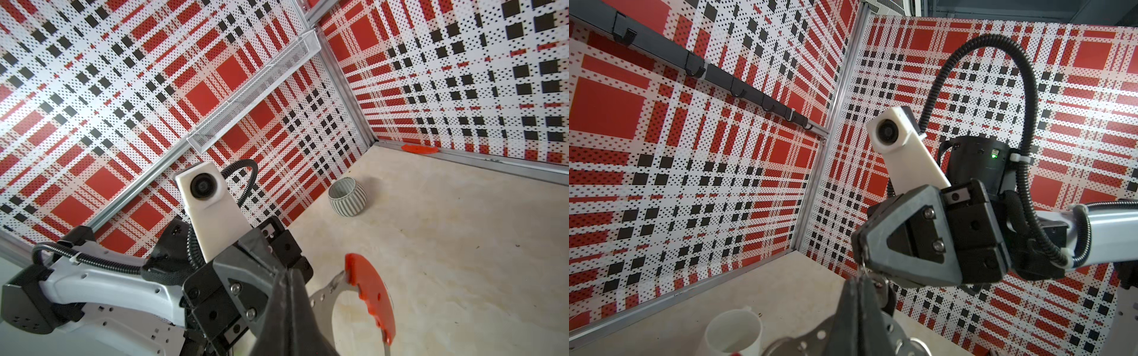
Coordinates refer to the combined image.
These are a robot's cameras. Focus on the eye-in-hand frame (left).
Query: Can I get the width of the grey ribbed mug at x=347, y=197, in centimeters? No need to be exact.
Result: 10 cm or so.
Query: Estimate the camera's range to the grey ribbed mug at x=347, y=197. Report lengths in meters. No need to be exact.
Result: Depth: 0.53 m.
